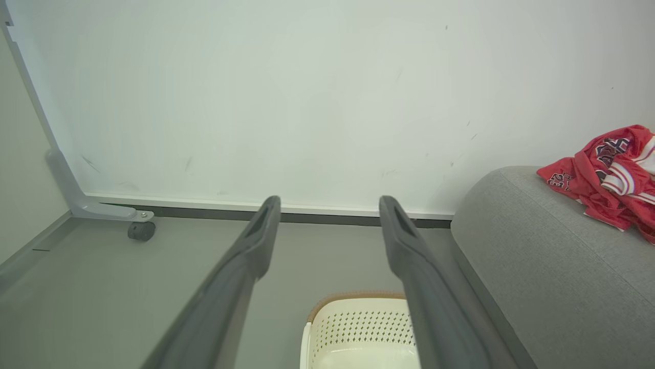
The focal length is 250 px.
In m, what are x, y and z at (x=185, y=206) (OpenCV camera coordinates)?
(-0.425, 0.036, 0.723)

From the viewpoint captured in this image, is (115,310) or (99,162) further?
(99,162)

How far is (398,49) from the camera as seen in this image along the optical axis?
0.56 m

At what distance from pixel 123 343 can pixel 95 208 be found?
0.37m

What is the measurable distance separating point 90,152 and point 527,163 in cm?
126.4

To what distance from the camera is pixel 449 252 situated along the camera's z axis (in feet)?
2.52

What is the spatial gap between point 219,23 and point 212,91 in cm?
14.5

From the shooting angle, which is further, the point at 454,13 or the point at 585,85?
the point at 585,85

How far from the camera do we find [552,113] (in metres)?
0.67

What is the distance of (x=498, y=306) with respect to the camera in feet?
1.74

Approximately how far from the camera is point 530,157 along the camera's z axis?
2.454ft

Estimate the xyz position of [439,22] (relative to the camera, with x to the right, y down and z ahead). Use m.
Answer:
(0.245, -0.384, 0.538)

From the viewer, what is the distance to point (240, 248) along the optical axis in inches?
3.32

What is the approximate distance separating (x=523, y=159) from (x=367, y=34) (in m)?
0.61

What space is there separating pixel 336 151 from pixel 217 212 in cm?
40.8

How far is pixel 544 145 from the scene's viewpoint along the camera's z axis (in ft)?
2.40

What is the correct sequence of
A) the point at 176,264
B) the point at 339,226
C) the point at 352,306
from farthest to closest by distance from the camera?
1. the point at 339,226
2. the point at 176,264
3. the point at 352,306

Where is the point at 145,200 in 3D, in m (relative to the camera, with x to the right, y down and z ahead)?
(-0.533, 0.016, 0.700)

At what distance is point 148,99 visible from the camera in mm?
572

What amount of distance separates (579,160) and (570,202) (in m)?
0.08

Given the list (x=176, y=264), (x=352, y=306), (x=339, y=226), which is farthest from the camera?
(x=339, y=226)

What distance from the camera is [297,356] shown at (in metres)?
0.49

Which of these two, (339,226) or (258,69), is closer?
(258,69)
